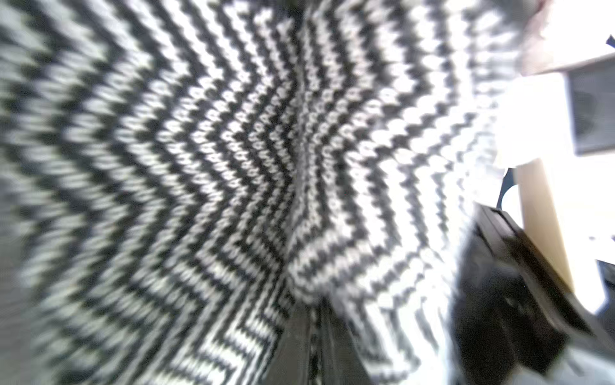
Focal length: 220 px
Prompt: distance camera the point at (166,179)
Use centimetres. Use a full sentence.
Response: The point at (166,179) appears at a camera distance of 7.4 centimetres.

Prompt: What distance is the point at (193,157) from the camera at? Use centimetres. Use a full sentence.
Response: The depth of the point at (193,157) is 7.7 centimetres.

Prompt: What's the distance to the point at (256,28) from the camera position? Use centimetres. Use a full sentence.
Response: The distance between the lens and the point at (256,28) is 7.6 centimetres.

